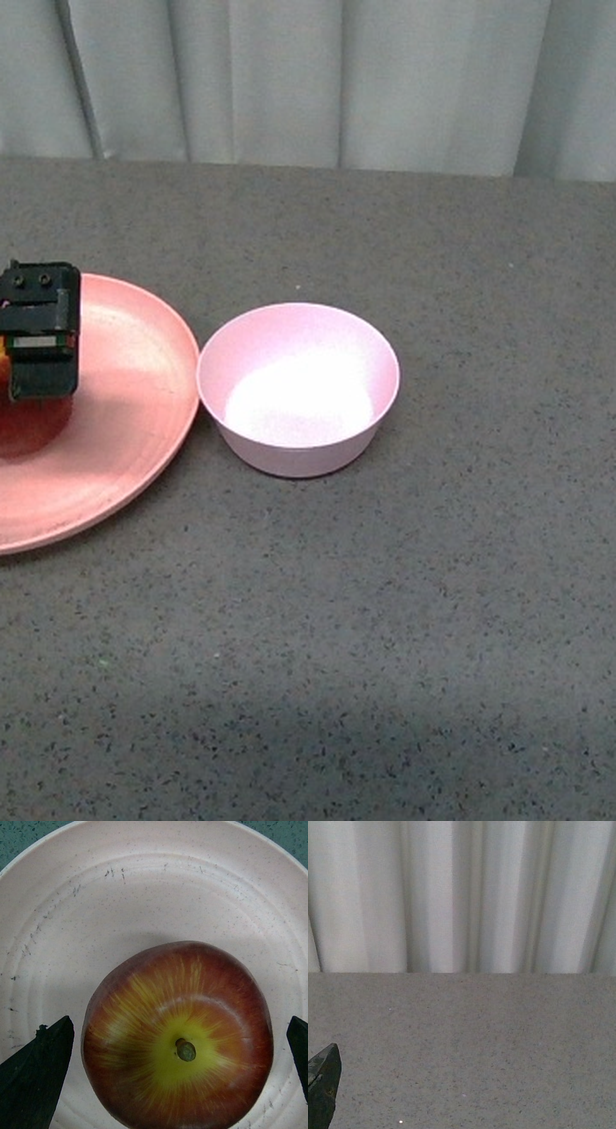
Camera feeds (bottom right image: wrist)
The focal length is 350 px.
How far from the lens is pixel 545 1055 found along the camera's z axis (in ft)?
1.668

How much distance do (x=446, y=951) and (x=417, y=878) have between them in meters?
0.153

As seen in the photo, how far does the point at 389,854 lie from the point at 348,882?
86 millimetres

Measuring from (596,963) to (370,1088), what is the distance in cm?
55.1

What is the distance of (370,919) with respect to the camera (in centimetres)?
64.2

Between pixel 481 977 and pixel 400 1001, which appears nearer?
pixel 400 1001

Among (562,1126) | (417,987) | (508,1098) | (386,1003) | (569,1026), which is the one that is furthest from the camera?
(417,987)

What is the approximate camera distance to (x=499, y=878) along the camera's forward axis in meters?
0.650

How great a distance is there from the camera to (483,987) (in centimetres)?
66.7

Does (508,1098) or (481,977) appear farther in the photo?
(481,977)

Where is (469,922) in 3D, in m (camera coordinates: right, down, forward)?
(0.015, -0.104, 0.705)

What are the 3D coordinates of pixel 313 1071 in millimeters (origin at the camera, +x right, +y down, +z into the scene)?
(-35, 23, 82)

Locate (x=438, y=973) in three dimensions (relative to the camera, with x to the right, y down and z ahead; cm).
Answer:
(-4.7, -0.4, 70.9)

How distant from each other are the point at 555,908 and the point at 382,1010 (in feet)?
1.268

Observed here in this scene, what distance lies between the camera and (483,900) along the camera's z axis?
0.689 meters

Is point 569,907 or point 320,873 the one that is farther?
point 569,907

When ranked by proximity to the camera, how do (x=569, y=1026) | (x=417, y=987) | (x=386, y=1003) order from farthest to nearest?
(x=417, y=987), (x=386, y=1003), (x=569, y=1026)

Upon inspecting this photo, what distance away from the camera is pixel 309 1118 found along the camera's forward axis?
0.079 m

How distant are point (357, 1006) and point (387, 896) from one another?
204mm

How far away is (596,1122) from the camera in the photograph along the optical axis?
0.414 meters

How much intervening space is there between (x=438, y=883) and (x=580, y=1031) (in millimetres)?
351

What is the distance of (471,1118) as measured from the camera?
411 millimetres

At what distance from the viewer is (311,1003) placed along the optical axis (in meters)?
0.605
